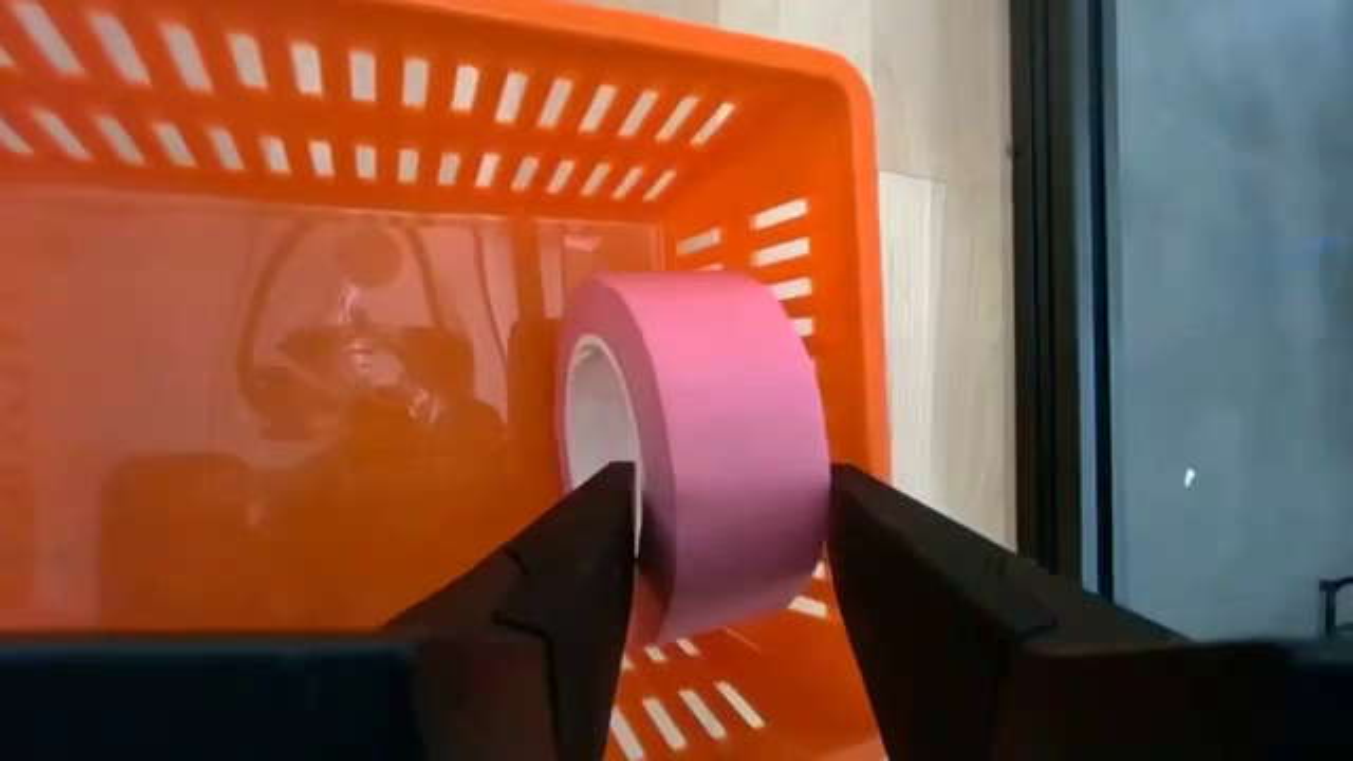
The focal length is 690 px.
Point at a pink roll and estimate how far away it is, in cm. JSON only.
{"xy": [688, 398], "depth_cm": 8.9}
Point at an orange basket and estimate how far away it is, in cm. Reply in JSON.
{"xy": [326, 180], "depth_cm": 11.9}
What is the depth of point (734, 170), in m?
0.130
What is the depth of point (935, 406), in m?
0.189
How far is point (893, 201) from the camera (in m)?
0.185
